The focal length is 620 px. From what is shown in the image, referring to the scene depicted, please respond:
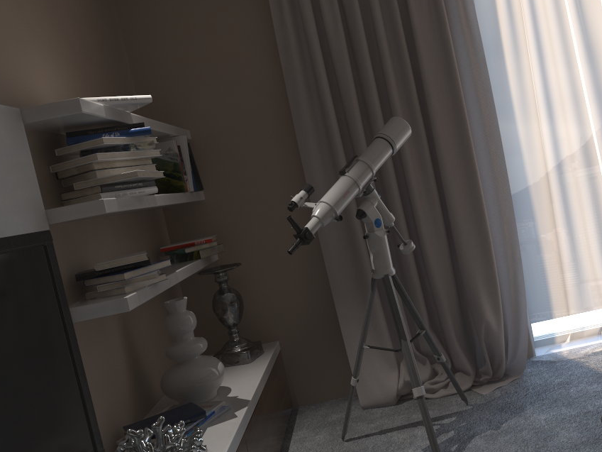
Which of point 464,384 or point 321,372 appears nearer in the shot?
point 464,384

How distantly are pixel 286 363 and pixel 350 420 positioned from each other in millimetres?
533

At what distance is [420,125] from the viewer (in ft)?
10.3

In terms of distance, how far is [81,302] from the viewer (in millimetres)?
2260

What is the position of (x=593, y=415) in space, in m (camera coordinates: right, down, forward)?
(1.22, 0.80, 2.48)

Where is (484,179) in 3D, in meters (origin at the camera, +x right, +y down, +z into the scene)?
(0.96, -0.24, 3.17)

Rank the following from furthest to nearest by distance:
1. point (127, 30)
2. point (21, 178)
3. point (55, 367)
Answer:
point (127, 30), point (21, 178), point (55, 367)

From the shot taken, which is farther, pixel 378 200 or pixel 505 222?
pixel 505 222

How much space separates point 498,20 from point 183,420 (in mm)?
2457

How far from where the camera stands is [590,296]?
324 cm

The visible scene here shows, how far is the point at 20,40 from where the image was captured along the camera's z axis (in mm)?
2305

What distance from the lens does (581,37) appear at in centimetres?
319

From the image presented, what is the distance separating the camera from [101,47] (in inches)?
121

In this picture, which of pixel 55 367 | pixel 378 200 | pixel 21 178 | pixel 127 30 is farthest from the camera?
pixel 127 30

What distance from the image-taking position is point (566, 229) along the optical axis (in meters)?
3.26

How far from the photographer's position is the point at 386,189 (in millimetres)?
3197

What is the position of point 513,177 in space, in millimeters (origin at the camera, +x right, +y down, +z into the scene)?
(1137, -263, 3230)

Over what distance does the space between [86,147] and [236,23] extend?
4.65 feet

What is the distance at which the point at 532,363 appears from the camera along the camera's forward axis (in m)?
3.25

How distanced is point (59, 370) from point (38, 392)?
4.6 inches

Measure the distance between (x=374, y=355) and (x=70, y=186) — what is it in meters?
1.67

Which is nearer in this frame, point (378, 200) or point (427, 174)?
point (378, 200)

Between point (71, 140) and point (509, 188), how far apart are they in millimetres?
2073
